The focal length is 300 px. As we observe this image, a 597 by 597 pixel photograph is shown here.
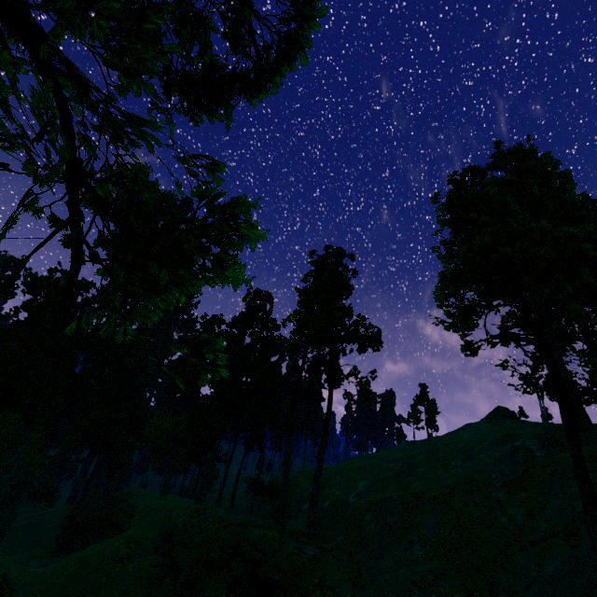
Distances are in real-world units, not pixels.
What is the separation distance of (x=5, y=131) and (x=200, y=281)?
1.28m

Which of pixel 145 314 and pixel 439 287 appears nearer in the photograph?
pixel 145 314

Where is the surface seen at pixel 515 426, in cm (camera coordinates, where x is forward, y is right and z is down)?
(4822, 3503, 2072)

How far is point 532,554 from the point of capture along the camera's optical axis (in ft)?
58.2

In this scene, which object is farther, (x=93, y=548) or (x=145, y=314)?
(x=93, y=548)

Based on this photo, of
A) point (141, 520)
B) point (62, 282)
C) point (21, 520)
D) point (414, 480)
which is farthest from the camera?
point (21, 520)

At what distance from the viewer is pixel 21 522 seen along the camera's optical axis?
55.2 m

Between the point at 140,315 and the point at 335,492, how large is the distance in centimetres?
4668

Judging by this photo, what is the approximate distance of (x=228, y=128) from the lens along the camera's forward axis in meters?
6.71

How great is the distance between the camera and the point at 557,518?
20922mm

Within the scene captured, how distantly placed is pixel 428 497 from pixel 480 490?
4.83m

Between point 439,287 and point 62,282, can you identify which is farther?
point 439,287

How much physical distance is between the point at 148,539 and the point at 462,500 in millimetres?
29782

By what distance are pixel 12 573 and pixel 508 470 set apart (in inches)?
1812

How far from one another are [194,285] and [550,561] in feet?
81.2

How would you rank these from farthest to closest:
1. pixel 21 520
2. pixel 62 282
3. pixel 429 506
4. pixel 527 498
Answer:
pixel 21 520 → pixel 429 506 → pixel 527 498 → pixel 62 282

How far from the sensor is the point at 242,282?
2861 millimetres

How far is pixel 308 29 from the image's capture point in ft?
16.1

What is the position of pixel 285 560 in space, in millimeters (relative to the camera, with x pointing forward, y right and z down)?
(22062, -931, 19339)

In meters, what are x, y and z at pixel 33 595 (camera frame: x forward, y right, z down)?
(23.89, -21.24, 23.78)

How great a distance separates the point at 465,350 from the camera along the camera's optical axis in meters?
18.2

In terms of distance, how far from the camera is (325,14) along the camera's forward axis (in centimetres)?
543

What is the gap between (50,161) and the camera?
199cm
